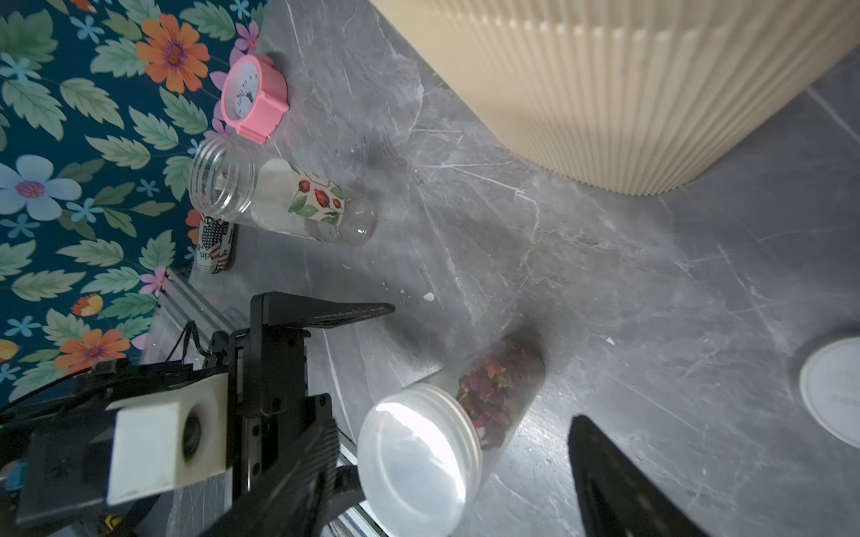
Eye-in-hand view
whats the distance gripper tips -> the lid at (419, 446) Answer: Roughly 43 mm.
which direction should the robot hand go, and how much, to face the wider jar at (252, 189) straight on Answer: Left by 162 mm / up by 27 mm.
So how far away from us is the wider jar at (252, 189) in this picture? Answer: Roughly 250 mm.
